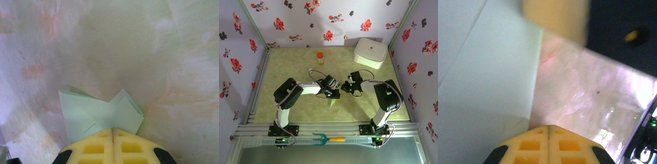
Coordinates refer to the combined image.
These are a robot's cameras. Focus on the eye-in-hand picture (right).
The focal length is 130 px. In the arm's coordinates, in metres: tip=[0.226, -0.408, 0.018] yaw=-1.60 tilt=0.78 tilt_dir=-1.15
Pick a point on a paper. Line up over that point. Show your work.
Paper: pixel (489, 85)
Where the gripper would land: (547, 122)
Error right in the image ≈ -0.039 m
Error up in the image ≈ 0.033 m
Image right, in the arm's axes = (cos(yaw), sin(yaw)) = (cos(-1.60), sin(-1.60)) = (-0.029, -1.000)
Image up, in the arm's axes = (-sin(yaw), cos(yaw)) = (1.000, -0.029)
Move = error right × image right + error up × image up = -0.039 × (-0.029, -1.000) + 0.033 × (1.000, -0.029) = (0.034, 0.038) m
New position = tip + move = (0.226, -0.408) + (0.034, 0.038) = (0.260, -0.370) m
Distance to move = √(0.034² + 0.038²) = 0.051 m
Already lined up (within 0.02 m)? 0.051 ≥ 0.02, so no
